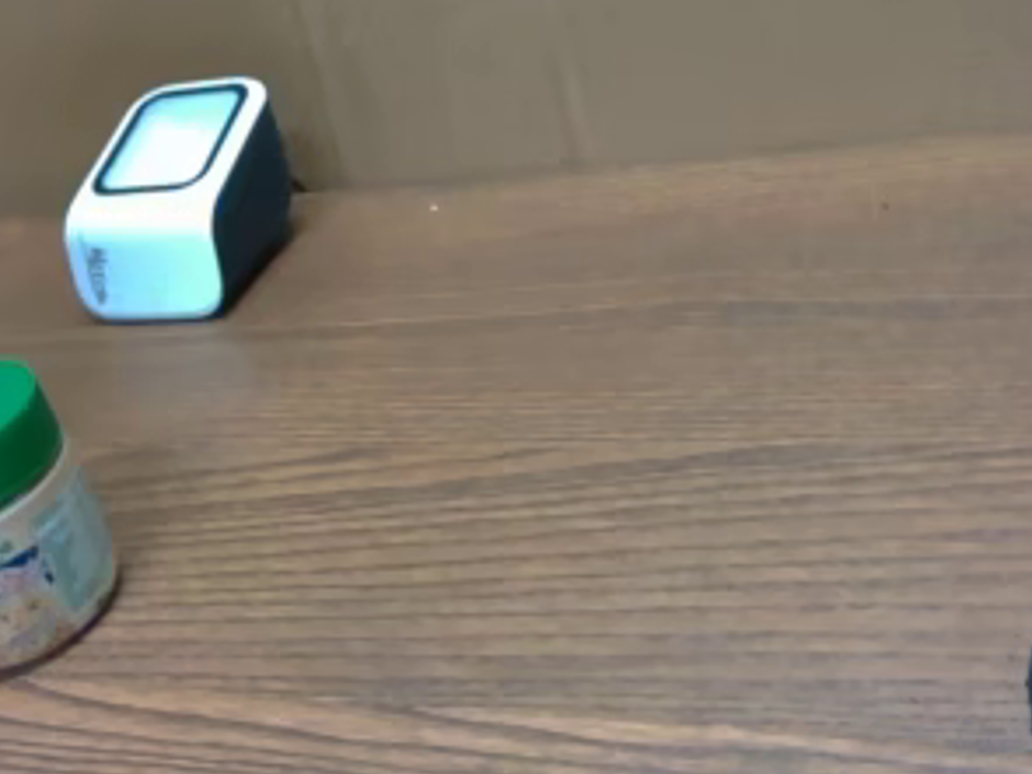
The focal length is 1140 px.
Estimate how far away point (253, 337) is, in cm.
55.0
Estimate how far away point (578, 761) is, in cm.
29.8
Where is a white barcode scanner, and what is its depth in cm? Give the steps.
Location: (190, 190)
Opposite edges: (75, 199), (288, 199)
Apparent span = 288 - 75 = 213 px
Actual span ≈ 11.2 cm
Depth = focal length × actual span / apparent span = 1140 × 11.2 / 213 = 59.9 cm
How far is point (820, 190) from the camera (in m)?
0.565
